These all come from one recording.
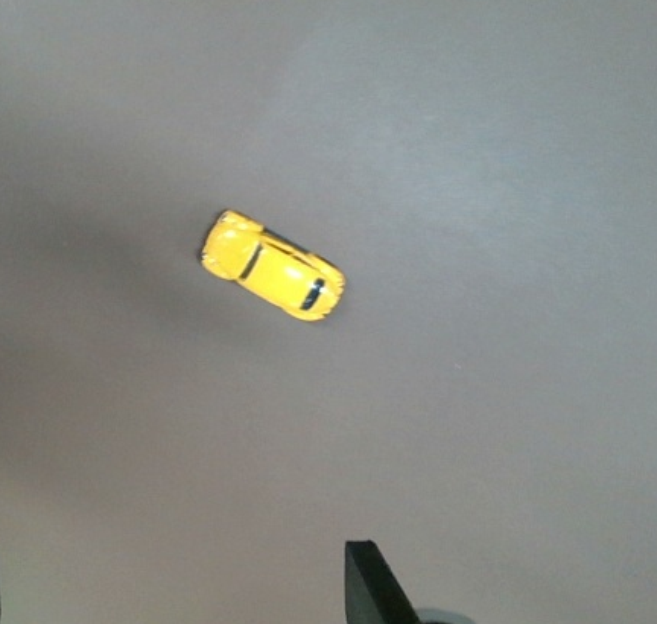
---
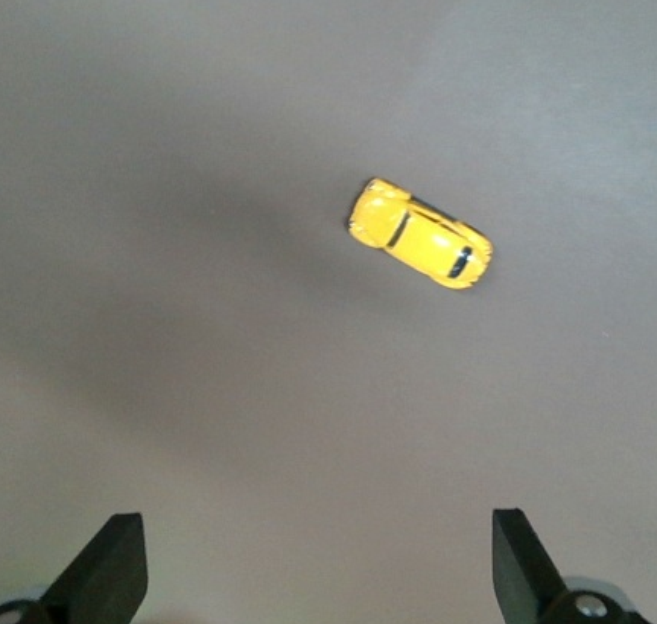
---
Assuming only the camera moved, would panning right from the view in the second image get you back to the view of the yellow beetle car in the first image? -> yes
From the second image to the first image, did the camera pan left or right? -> right
